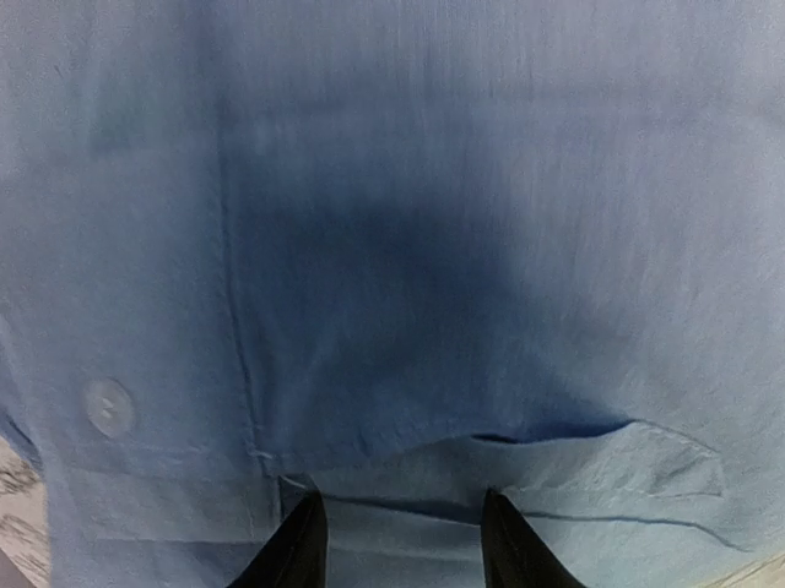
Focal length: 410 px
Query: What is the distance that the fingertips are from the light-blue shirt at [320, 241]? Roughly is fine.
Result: 7 cm
